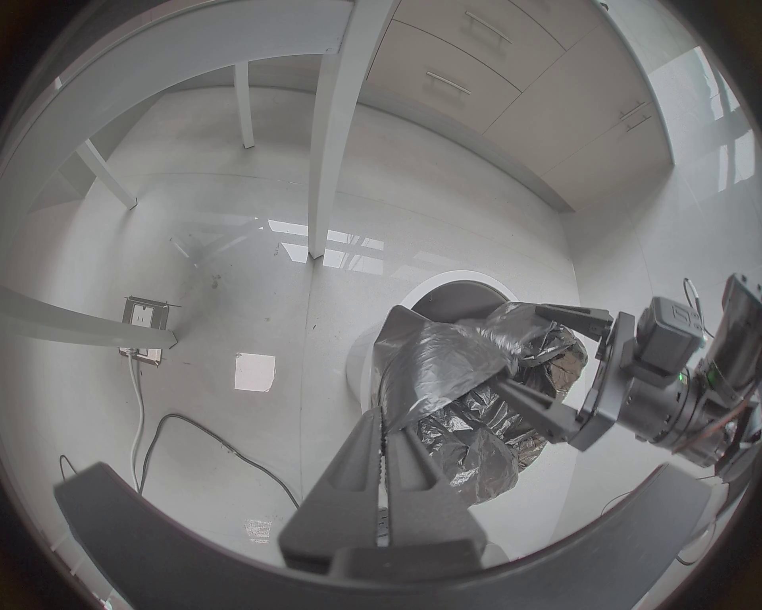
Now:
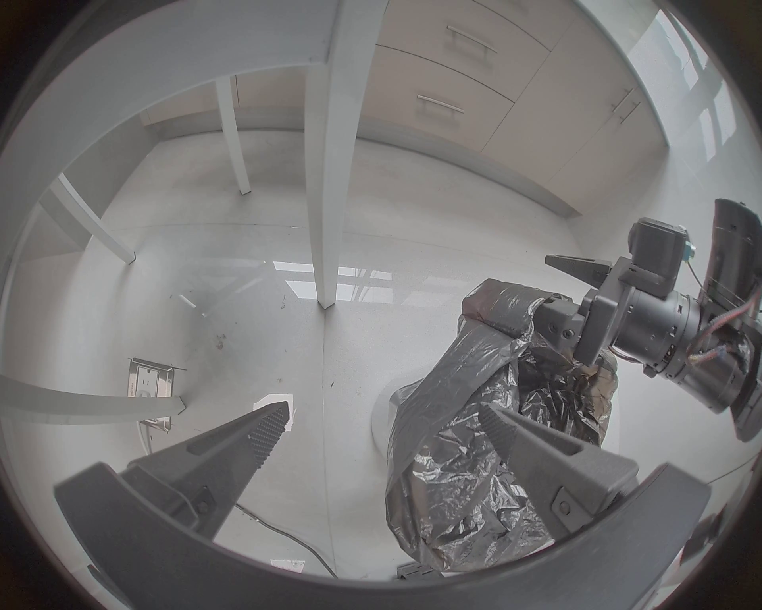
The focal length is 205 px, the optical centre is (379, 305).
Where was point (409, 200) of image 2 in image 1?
[405, 170]
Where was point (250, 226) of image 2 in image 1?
[251, 179]
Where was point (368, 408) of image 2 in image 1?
[345, 351]
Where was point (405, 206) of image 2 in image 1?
[400, 175]
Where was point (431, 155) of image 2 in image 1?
[433, 130]
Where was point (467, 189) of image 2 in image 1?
[464, 168]
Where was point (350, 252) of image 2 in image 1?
[343, 210]
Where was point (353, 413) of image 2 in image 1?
[331, 354]
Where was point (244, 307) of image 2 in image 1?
[240, 251]
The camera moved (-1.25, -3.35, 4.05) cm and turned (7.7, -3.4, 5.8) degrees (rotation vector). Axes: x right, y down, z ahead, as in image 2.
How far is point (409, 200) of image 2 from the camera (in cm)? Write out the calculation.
In image 1: (405, 170)
Lens distortion: too large to triangulate
Depth ≈ 54.7 cm
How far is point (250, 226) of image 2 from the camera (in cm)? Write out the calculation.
In image 1: (251, 179)
Lens distortion: too large to triangulate
Depth ≈ 39.3 cm
